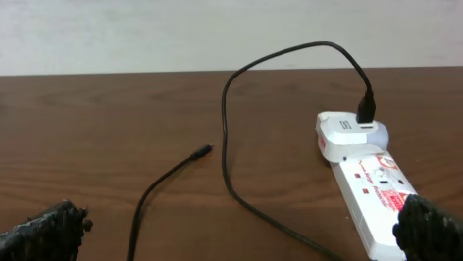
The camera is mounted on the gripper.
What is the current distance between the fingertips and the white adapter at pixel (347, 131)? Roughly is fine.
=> 27 cm
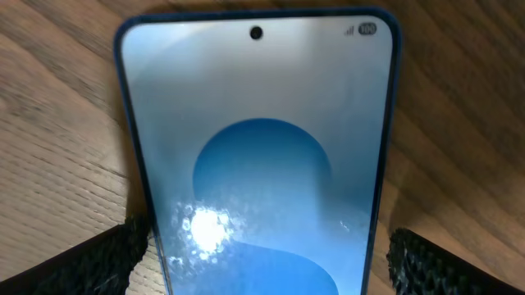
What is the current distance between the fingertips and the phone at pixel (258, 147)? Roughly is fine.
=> 4 cm
